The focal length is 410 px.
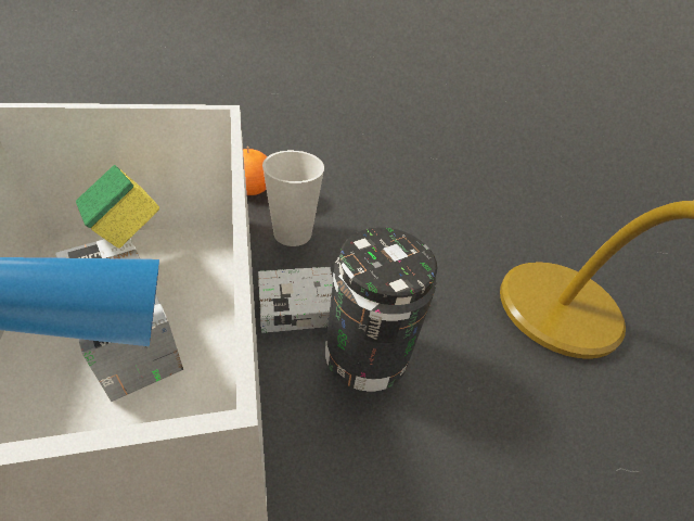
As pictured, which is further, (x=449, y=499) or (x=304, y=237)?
(x=304, y=237)

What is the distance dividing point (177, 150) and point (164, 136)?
0.021 metres

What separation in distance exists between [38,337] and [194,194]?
22.9 centimetres

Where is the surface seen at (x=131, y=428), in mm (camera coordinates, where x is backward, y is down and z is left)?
(-201, 82, 105)

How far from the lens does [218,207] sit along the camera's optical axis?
0.551 m

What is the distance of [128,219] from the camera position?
0.404 meters

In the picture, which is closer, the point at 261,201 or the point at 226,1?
the point at 261,201

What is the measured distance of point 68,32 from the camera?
1072 millimetres

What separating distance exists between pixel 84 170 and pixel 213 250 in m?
0.170

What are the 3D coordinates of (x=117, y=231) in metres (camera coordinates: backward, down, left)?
(-0.402, -0.028, 0.224)

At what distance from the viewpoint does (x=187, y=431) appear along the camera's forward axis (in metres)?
0.203

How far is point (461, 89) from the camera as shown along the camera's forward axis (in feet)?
3.465

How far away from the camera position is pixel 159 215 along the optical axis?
54.0cm

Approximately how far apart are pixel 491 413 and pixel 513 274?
0.199m

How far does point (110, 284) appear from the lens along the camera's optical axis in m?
0.289

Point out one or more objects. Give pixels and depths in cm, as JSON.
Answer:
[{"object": "box", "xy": [294, 299], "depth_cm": 45.7}, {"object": "sponge", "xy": [116, 206], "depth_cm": 39.4}, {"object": "jar", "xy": [377, 306], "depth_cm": 32.6}, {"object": "cup", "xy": [293, 195], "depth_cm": 49.3}]

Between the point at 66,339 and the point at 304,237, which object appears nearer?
the point at 66,339

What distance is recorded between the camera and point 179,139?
1.560 feet
